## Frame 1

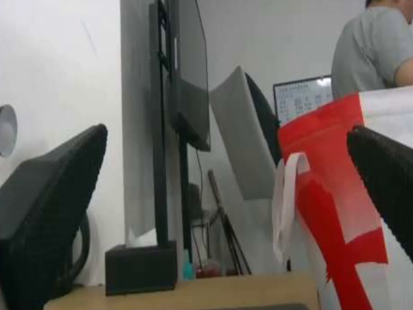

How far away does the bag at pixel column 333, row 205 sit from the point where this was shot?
Around 35.3 centimetres
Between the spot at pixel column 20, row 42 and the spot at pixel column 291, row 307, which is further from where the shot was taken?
The spot at pixel column 20, row 42
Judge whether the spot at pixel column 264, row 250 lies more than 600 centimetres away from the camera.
No
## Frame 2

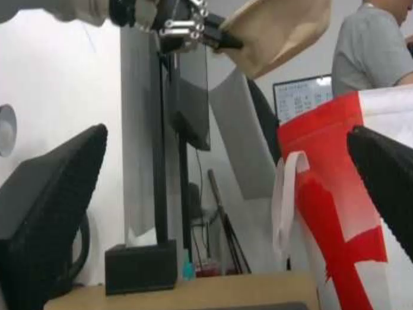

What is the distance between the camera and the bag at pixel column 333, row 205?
Around 35.4 centimetres
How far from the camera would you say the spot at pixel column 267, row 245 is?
Around 330.2 centimetres
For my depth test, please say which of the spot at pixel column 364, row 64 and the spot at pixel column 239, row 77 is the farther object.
The spot at pixel column 239, row 77
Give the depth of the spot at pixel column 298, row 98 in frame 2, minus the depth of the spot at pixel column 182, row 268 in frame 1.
101.2 centimetres
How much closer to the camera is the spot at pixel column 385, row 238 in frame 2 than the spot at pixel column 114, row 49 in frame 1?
72.5 centimetres
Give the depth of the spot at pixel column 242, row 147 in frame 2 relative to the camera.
Around 208.3 centimetres
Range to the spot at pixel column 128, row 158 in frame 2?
Around 106.9 centimetres
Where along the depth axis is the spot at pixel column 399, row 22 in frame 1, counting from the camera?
Around 101.5 centimetres
